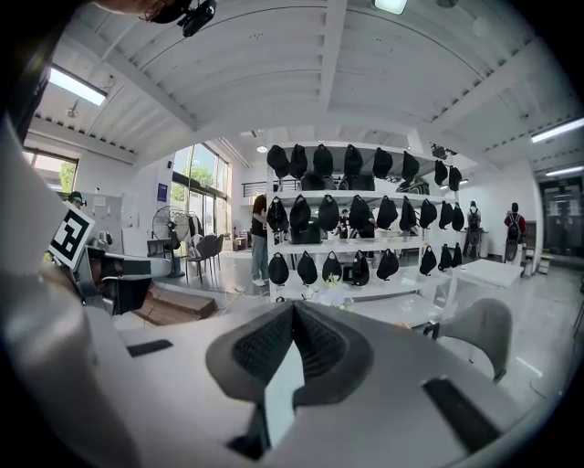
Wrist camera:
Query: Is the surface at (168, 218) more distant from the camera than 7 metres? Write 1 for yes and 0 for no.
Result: 0
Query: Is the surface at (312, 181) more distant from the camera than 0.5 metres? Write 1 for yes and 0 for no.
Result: 1
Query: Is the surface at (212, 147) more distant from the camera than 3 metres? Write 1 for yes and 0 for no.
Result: 1
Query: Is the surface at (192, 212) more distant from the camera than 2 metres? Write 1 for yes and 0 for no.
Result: 1
